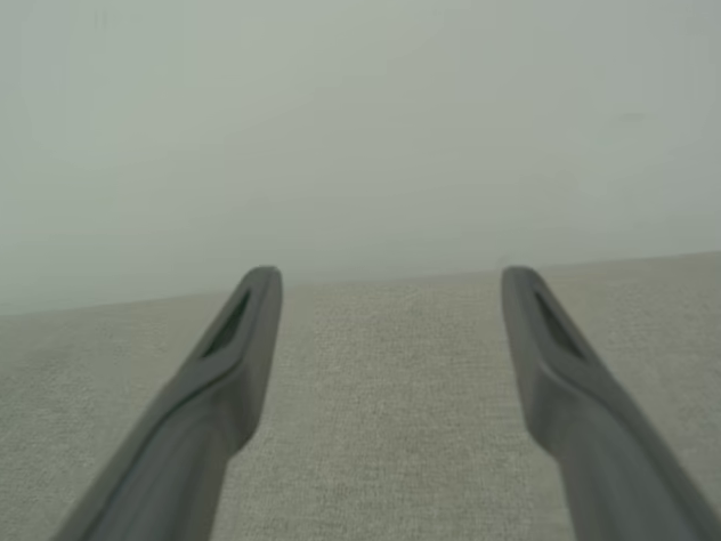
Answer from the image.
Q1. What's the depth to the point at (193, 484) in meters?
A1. 0.070 m

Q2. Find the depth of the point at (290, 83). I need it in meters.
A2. 0.606 m

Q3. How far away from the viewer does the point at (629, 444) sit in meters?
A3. 0.070 m

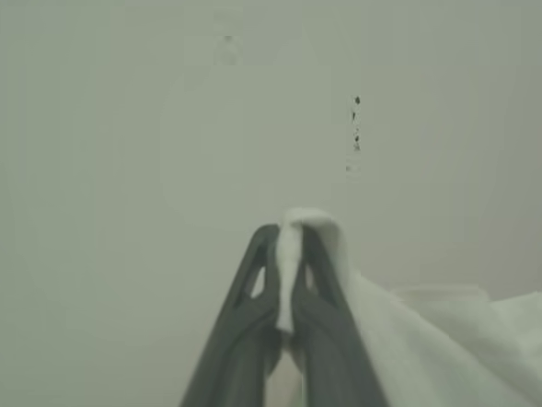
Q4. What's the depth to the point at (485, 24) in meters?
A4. 0.380 m

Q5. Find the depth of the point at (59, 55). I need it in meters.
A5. 0.306 m

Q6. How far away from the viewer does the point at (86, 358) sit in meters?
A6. 0.271 m

